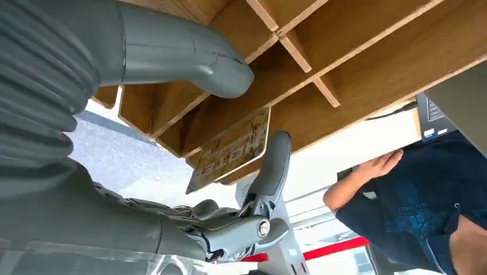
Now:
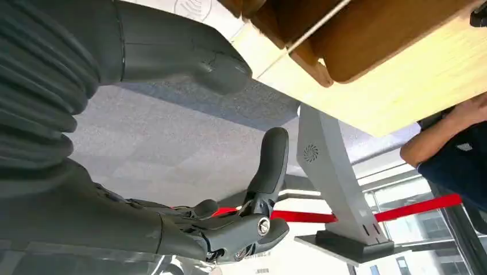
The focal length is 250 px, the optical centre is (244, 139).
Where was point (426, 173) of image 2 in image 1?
[341, 218]
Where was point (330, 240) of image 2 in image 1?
out of view
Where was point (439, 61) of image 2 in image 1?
[335, 136]
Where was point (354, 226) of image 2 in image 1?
[283, 265]
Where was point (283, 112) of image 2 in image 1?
hidden
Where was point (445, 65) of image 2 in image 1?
[341, 139]
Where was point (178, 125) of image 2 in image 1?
[117, 152]
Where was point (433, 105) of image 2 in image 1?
[339, 165]
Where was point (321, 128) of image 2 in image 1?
hidden
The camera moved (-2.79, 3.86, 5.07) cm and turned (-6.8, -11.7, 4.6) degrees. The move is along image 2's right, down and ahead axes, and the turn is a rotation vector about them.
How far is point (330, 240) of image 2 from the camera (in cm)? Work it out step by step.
Match in image 1: out of view, so can't triangulate
Depth ~ 105.1 cm
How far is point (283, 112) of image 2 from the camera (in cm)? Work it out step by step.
Match in image 1: hidden, so can't triangulate
Depth ~ 189.6 cm
